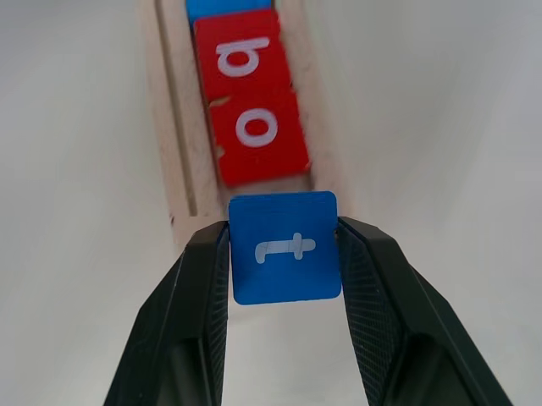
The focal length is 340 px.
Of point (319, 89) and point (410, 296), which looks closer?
point (410, 296)

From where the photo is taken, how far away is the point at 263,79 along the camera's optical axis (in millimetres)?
118

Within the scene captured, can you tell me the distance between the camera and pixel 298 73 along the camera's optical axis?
12.8cm

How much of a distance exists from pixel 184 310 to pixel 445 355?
4.7 cm

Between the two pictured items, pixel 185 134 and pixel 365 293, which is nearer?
pixel 365 293

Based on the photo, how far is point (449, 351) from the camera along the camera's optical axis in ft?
0.18

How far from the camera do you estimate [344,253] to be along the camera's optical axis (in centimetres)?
9.2

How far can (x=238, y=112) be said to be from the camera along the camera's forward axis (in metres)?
0.12

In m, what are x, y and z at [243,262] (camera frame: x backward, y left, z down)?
(-0.098, 0.007, 0.017)

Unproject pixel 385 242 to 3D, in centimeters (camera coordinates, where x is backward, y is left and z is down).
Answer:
(-7.5, -2.7, 0.9)

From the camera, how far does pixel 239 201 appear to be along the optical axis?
9.8 centimetres

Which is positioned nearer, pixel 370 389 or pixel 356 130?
pixel 370 389

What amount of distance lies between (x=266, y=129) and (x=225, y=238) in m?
0.04

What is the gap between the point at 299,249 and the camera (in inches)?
3.83

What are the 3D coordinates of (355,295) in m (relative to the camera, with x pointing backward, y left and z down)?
(-0.081, -0.022, 0.023)

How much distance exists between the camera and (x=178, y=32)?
0.409 feet

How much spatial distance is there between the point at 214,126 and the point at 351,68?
0.06 meters

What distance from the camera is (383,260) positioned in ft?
0.23

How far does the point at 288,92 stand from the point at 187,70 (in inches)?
1.52

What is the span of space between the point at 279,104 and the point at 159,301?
79 mm
